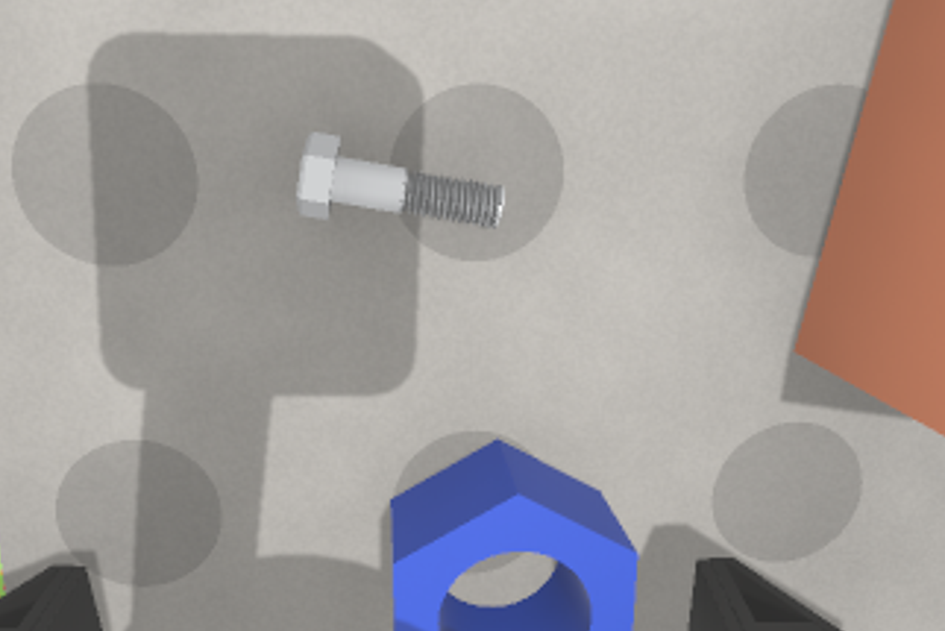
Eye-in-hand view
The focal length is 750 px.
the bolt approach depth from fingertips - 1.0 cm
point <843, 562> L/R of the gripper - right
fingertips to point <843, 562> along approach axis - 1.5 cm
